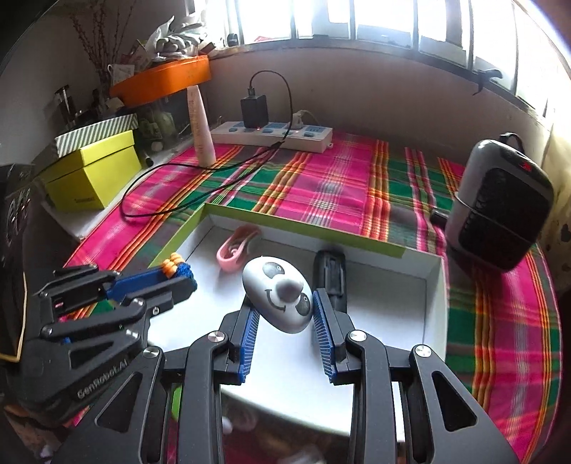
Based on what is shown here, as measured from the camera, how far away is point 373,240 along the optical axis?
6.73 inches

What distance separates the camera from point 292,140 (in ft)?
1.17

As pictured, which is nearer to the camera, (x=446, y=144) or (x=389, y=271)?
(x=389, y=271)

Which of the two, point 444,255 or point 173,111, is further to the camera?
point 173,111

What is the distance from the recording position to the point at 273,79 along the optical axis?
1.401ft

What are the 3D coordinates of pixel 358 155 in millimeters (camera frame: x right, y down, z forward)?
(131, -145, 348)

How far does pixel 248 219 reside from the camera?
21.4 cm

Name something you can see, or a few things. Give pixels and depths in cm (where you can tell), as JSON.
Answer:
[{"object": "pink clip", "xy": [236, 248], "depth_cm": 19.9}, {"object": "grey heater", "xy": [500, 203]}, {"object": "yellow-green box", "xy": [93, 175]}]

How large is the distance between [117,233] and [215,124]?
0.43 meters

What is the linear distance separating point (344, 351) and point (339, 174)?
27.6cm

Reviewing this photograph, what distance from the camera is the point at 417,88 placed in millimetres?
318

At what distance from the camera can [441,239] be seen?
20.6cm

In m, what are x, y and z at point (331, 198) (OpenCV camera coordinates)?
(0.059, -0.050, 0.265)

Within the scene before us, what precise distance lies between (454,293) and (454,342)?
0.169ft

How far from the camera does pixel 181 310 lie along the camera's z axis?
0.574ft

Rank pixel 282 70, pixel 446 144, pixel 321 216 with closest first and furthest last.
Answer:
1. pixel 321 216
2. pixel 446 144
3. pixel 282 70

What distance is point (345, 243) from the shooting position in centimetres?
18.5

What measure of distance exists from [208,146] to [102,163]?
0.708ft
